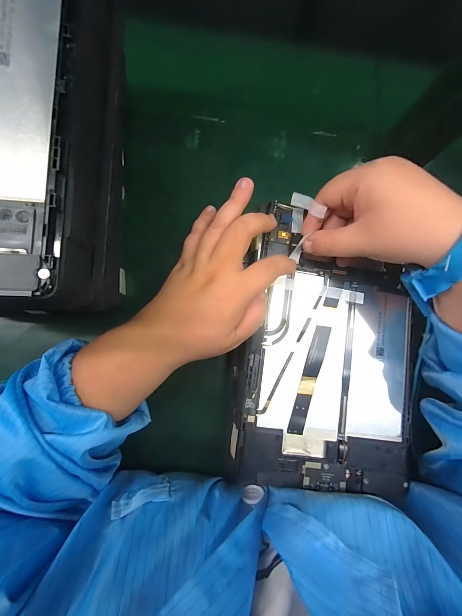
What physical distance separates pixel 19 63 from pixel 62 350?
0.171m

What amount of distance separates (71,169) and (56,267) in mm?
51

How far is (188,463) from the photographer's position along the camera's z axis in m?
0.255

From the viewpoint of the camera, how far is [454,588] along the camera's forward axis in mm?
144

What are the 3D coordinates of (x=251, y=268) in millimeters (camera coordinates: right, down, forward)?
(16, -30, 203)

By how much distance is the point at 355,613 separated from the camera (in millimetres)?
129

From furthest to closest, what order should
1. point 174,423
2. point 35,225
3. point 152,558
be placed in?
point 174,423, point 152,558, point 35,225

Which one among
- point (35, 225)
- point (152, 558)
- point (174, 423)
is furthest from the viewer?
point (174, 423)

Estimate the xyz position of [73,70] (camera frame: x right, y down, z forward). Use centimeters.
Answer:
(-8.0, -12.0, 13.6)

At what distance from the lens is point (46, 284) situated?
0.394 ft

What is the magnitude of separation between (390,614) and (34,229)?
246 mm

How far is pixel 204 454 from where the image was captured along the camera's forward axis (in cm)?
25.8

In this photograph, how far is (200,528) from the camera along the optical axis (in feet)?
0.593

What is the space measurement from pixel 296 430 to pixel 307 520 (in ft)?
0.209

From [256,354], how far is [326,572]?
0.439ft

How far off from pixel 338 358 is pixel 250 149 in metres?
0.237

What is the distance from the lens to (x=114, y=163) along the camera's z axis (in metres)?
0.208

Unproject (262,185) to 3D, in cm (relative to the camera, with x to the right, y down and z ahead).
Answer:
(3.5, -13.5, 29.5)

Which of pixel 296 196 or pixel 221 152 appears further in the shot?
pixel 221 152

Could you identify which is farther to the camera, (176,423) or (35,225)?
(176,423)

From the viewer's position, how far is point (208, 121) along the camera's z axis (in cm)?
29.6

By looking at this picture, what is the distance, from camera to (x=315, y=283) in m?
0.239
